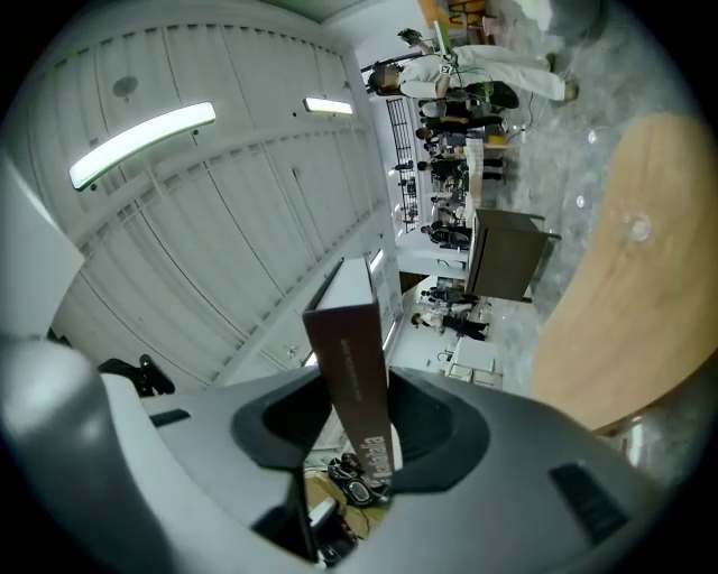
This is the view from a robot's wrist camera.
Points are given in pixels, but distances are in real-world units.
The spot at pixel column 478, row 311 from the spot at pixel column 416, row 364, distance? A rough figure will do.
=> Approximately 219 cm.
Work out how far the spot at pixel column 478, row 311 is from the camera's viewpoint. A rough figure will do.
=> Approximately 329 cm.
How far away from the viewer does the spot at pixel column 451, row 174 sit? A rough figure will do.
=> Approximately 230 cm.
